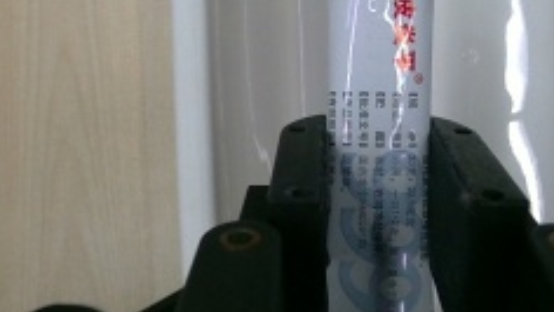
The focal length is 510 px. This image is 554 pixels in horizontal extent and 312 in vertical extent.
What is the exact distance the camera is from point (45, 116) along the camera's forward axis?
244 millimetres

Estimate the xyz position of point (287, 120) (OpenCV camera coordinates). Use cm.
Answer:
(0.5, -1.6, 23.3)

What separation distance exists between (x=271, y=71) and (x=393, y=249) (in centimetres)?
16.2

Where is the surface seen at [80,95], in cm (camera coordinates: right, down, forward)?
(-8.9, -2.9, 24.2)

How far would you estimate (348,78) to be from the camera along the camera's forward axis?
0.080 m

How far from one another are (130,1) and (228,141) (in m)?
0.079

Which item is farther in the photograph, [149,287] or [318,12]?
[149,287]

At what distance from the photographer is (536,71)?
21.8 cm

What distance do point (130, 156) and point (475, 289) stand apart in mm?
198

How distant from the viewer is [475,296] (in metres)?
0.069

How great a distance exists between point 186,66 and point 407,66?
17.0 centimetres

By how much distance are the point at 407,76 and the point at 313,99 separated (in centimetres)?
15.2

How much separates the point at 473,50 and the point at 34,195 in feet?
0.697

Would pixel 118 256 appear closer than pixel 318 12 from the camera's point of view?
No

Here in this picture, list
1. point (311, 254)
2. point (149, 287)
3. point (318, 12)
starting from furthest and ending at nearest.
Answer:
point (149, 287)
point (318, 12)
point (311, 254)

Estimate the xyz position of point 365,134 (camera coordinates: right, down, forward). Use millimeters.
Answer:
(14, -3, 80)

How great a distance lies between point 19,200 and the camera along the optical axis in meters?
0.249

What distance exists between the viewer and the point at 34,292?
0.253 m

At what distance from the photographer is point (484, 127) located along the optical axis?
223mm

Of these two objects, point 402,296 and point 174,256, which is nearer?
point 402,296

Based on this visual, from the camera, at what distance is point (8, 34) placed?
24.3 centimetres

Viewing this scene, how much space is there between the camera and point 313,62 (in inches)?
9.01

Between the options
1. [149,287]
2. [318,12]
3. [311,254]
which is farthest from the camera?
[149,287]
